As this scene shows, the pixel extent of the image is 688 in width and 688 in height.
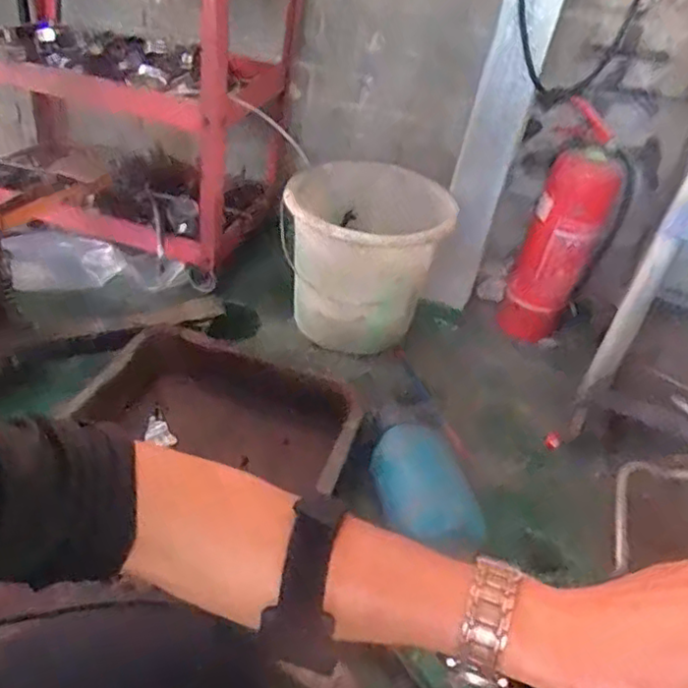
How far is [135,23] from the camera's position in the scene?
161.1 cm

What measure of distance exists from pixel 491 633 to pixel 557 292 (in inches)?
47.16

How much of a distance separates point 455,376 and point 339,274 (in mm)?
327

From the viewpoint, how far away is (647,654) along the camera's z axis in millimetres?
271

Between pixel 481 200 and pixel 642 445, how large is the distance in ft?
1.75

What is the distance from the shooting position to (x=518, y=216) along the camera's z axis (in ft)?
4.95

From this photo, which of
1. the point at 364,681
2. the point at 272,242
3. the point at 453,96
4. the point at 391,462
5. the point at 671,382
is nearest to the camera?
the point at 364,681

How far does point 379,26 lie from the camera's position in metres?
1.39

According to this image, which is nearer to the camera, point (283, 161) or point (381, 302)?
point (381, 302)

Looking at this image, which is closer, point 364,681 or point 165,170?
point 364,681

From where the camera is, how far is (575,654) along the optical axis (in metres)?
0.28

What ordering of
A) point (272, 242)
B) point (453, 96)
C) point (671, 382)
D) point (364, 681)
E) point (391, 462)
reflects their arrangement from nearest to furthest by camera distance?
point (364, 681)
point (391, 462)
point (671, 382)
point (272, 242)
point (453, 96)

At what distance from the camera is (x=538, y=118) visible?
1404mm

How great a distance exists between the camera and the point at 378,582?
12.10 inches

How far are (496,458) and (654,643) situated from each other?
3.214 ft

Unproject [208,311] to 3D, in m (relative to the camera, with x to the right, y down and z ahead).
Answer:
(-0.261, -0.063, 1.206)

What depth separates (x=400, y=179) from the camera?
1.39 meters

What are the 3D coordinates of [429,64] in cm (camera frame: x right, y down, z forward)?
(17.6, -60.3, 143.3)

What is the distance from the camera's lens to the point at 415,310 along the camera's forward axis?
1.34m

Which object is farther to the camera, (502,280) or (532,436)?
(502,280)

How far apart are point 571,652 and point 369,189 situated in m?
1.20

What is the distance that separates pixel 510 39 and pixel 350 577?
1080 millimetres

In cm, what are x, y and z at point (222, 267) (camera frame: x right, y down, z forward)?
(-26.8, -16.6, 138.4)
